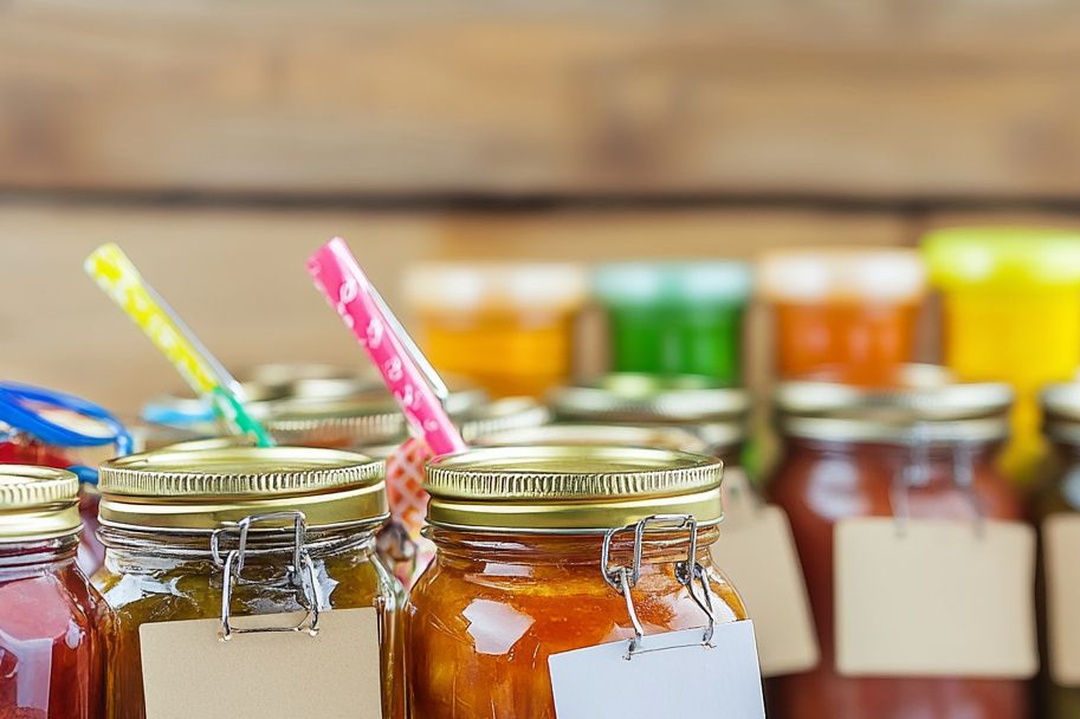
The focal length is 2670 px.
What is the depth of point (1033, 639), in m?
0.828
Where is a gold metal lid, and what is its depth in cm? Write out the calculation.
Position in the image: (569, 488)
Edges: (426, 488), (720, 480)
Size in pixels = √((720 - 426)² + (488 - 480)²) = 294 px
Physical size ≈ 7.0 cm
Depth = focal length × physical size / size in pixels = 2670 × 7.0 / 294 = 63.6 cm
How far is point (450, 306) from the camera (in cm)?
89.2
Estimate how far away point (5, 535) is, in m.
0.617
